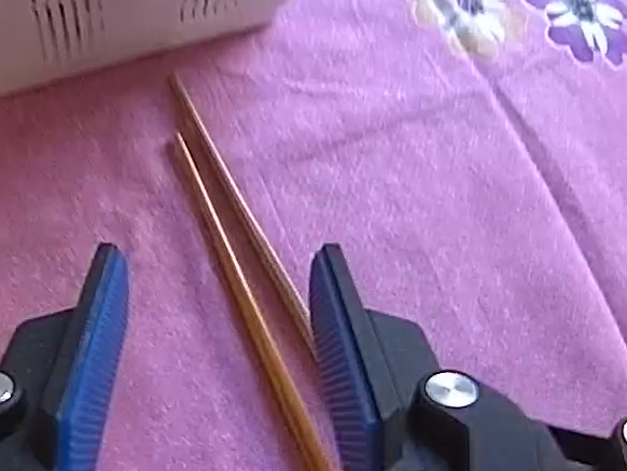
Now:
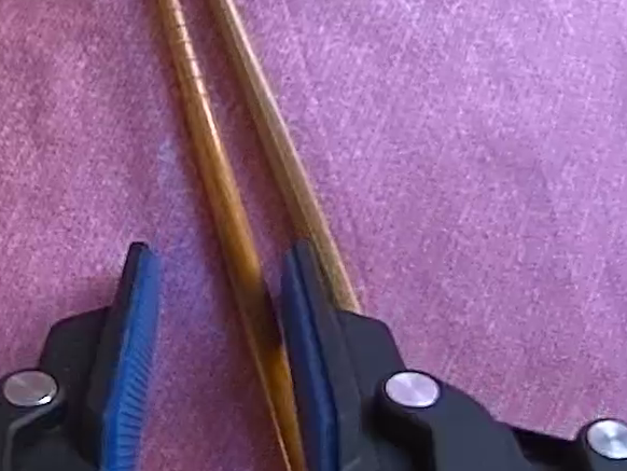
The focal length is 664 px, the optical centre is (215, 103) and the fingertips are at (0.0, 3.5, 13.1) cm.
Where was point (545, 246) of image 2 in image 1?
[434, 295]
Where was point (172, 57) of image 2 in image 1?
[202, 213]
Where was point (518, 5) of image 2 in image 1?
[399, 158]
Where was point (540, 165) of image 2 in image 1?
[423, 249]
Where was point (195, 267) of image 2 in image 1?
[227, 325]
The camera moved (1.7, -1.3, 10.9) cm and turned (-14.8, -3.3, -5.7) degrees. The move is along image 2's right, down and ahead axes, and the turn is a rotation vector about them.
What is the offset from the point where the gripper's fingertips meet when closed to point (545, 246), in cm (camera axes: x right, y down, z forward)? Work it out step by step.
Same point in image 1: (434, 295)
Lens distortion: too large to triangulate
Depth by eye ~ 13.8 cm
Right of the camera ~ 7.7 cm
Down from the camera ~ 3.3 cm
Offset = (right, down, depth) - fingertips = (7.7, 3.3, 13.8) - (0.0, 3.5, 13.1) = (7.7, -0.2, 0.7) cm
If I closed now, would that point be between the fingertips? no
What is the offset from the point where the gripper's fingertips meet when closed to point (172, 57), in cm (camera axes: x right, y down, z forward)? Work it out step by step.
Same point in image 1: (202, 213)
Lens distortion: small
Corrected for the turn = (202, 213) rotated by (14.8, 3.3, 5.7) degrees = (238, 41)
Shift in x = 238 - 172 = 66 px
Pixels from centre = 238 - 215 = 23 px
Depth = (focal length * move right - pixels from centre * move ahead) / shift = (664 * 1.7 - 23 * 10.9) / 66 = (1128.8 - 250.7) / 66 = 878.1 / 66 = 13.3 cm
Right of the camera = (x - centre x) * depth / focal length = (172 - 215) * 13.3 / 664 = -0.9 cm
Down from the camera = (y - centre y) * depth / focal length = (57 - 103) * 13.3 / 664 = -0.9 cm
Offset = (right, down, depth) - fingertips = (-0.9, -0.9, 13.3) - (0.0, 3.5, 13.1) = (-0.9, -4.4, 0.2) cm
If I closed now, would that point be between the fingertips? no
